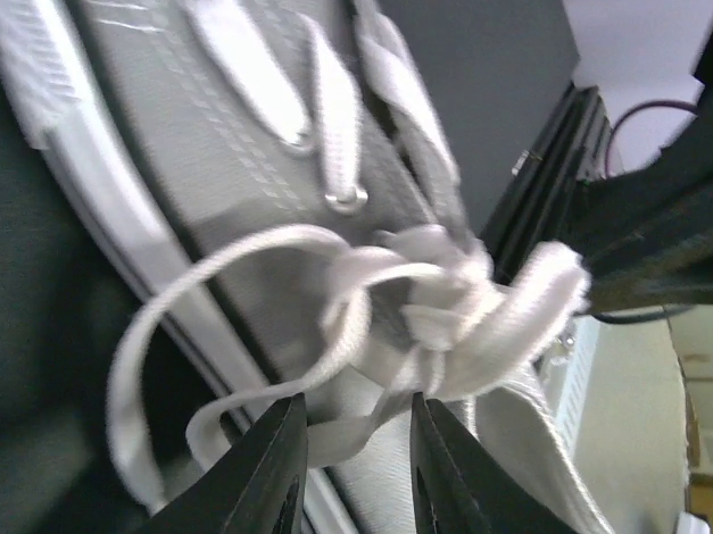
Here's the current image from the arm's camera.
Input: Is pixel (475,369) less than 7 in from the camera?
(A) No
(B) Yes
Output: (B) Yes
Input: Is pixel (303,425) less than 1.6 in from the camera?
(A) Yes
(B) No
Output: (B) No
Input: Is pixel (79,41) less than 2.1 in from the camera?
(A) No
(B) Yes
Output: (A) No
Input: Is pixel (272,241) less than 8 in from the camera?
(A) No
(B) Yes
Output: (B) Yes
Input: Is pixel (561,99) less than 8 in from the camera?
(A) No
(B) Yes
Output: (A) No
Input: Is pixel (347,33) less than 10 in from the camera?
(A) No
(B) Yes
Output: (B) Yes
